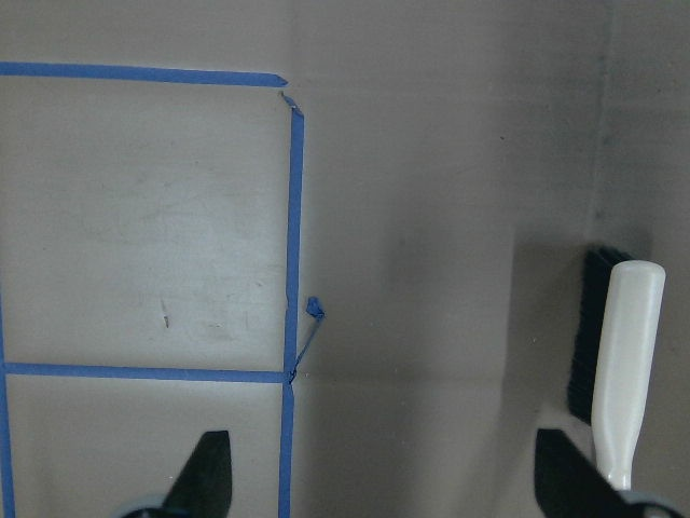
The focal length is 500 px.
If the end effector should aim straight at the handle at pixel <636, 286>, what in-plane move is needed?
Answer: right by 19.3 centimetres, up by 1.9 centimetres
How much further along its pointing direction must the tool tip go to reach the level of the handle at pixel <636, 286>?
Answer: 19.7 centimetres
